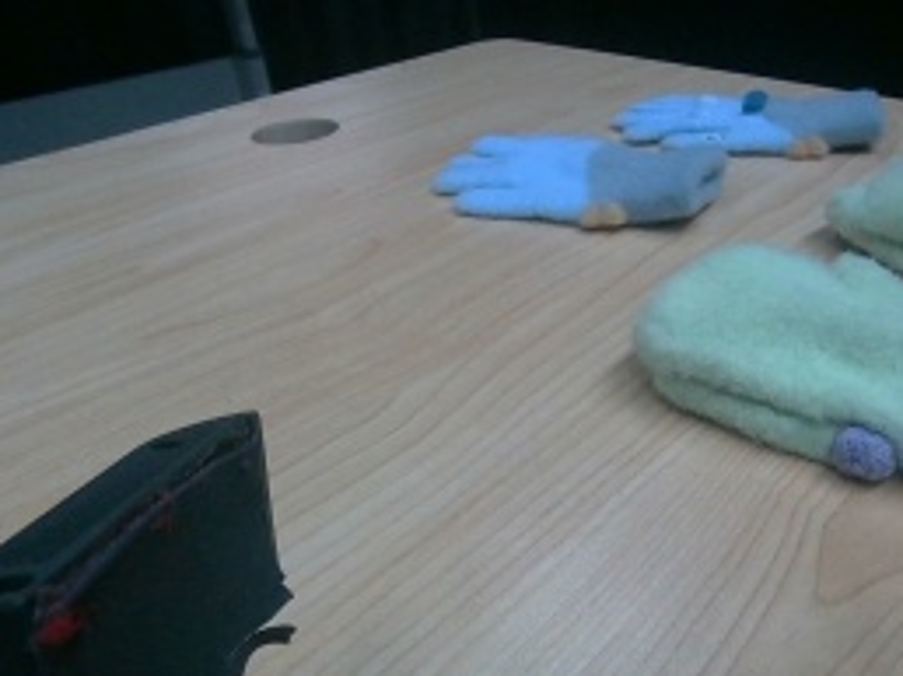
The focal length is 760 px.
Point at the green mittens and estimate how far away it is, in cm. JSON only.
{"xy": [859, 359], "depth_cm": 19.6}
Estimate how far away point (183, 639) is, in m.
0.07
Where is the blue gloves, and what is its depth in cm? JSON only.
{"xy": [586, 176], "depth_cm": 33.0}
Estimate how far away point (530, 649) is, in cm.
15.2
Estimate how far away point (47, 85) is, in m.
1.51
